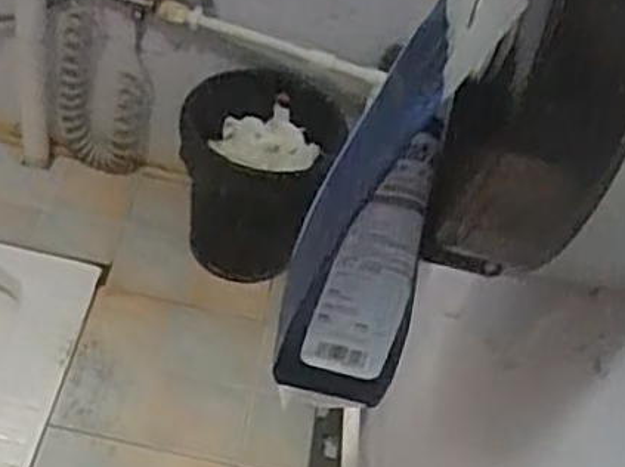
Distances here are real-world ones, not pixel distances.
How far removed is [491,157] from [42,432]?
1004 mm

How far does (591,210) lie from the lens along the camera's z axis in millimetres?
492

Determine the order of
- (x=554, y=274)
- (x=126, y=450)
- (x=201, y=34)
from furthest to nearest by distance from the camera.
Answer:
(x=201, y=34)
(x=126, y=450)
(x=554, y=274)

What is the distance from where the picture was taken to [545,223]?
521 mm

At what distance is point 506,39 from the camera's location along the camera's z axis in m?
0.52

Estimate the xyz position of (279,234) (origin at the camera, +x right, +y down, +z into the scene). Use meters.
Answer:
(-0.055, 0.002, 1.528)

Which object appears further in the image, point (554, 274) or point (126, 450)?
point (126, 450)

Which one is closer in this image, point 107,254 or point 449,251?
point 449,251

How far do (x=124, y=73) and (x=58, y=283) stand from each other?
0.38 meters

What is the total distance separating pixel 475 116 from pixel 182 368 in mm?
1016

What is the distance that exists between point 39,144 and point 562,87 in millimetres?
1357

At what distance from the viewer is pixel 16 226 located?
1.73 m

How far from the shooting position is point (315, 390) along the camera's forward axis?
28.37 inches

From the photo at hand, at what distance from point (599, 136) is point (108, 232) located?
130.3 centimetres

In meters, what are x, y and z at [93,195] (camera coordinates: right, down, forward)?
(-0.417, -0.072, 1.709)

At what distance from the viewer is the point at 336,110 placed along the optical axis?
1634mm

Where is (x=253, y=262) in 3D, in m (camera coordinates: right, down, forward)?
(-0.104, 0.051, 1.585)

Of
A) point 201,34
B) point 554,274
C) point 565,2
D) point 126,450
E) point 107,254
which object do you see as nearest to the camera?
point 565,2

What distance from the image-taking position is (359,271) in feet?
2.13

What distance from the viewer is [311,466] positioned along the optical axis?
53.10 inches

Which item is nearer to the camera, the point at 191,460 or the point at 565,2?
the point at 565,2

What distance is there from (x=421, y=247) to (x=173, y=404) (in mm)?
889

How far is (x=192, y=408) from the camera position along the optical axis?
1.41 m
